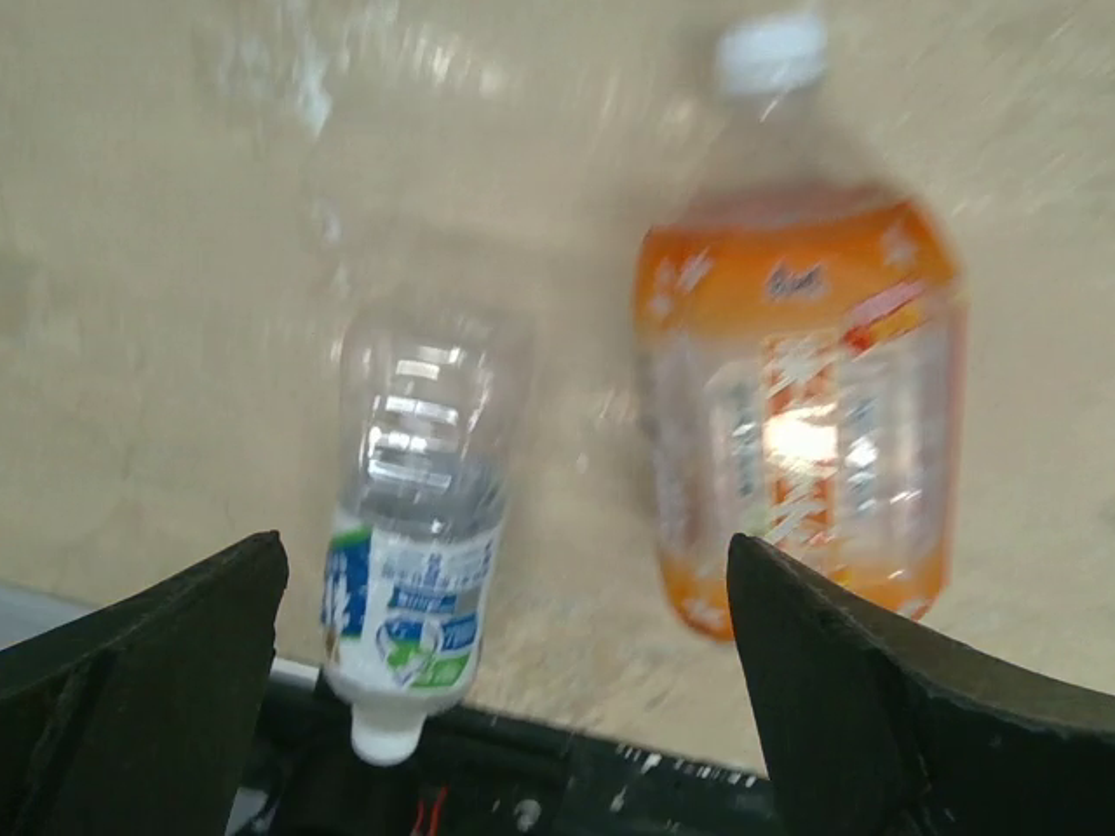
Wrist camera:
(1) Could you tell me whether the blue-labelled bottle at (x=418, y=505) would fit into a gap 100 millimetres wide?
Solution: Yep
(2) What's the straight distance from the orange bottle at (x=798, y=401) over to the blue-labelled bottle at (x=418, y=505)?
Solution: Around 126 millimetres.
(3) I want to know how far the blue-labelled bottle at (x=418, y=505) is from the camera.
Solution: The camera is 251 millimetres from the blue-labelled bottle at (x=418, y=505).
